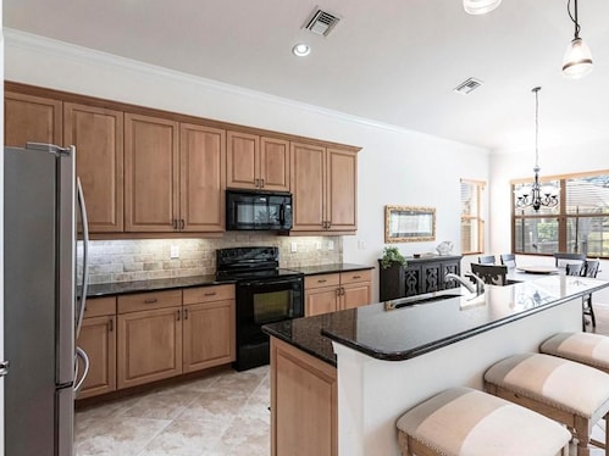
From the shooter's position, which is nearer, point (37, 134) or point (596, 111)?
point (37, 134)

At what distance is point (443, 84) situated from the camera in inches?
175

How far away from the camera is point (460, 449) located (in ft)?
3.58

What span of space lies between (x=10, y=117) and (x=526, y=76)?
5298mm

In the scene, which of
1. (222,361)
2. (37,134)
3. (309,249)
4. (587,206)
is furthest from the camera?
(587,206)

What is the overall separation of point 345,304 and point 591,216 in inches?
200

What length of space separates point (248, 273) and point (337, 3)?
2695mm

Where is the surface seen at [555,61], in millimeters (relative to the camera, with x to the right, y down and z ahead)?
(3027, -2005, 4003)

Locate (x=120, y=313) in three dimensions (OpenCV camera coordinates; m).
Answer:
(-1.44, 0.68, 2.97)

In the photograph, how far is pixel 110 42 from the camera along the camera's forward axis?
3.29m

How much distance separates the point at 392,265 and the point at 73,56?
423cm

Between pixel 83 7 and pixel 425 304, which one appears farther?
pixel 83 7

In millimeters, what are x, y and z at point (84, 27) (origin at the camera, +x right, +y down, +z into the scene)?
(-1776, -1642, 3100)

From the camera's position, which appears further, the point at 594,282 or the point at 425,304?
the point at 594,282

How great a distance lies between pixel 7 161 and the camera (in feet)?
5.55

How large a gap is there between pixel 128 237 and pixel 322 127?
2842mm

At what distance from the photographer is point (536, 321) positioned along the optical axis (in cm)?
204

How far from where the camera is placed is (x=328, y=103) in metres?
4.69

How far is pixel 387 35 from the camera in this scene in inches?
135

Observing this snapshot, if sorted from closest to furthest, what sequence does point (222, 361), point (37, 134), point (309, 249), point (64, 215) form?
point (64, 215) → point (37, 134) → point (222, 361) → point (309, 249)

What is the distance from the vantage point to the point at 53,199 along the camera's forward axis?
1.76 m

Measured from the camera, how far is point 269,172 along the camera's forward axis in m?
3.95

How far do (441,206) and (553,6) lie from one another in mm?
3609
